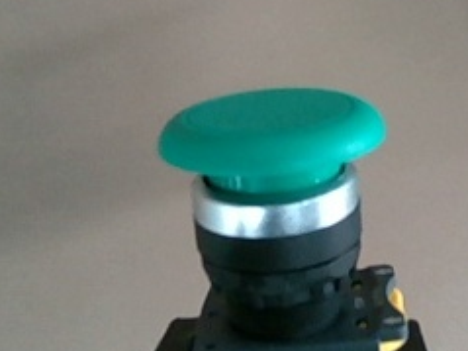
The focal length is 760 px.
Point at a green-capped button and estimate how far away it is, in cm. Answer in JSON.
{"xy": [271, 144], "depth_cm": 12.6}
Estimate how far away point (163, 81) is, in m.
0.290
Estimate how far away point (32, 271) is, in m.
0.316
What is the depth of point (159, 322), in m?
0.342
